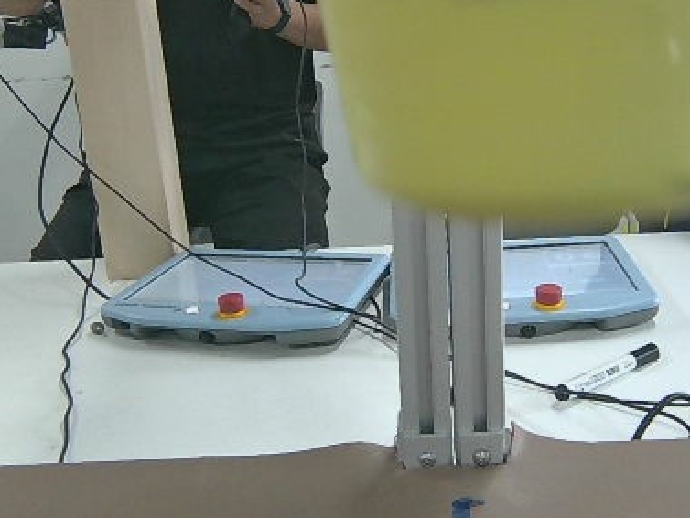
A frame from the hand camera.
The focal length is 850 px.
Looking through the camera, the point at <110, 273> is about 1188 mm away.
Relative to the camera, the point at <35, 454> sits at a depth of 792 mm.
From where the picture was taken, the point at <478, 262> is about 479 mm away.
The point at <295, 335> appears at a camera distance of 933 mm.
Measured in 3D, the distance from the point at <21, 434> to the point at <295, 335> is 282 mm.
In this photo, of the point at <480, 356> and the point at <308, 279>, the more distant one is the point at <308, 279>.
distance from the point at <478, 262> to the point at <110, 273> is roughly 811 mm
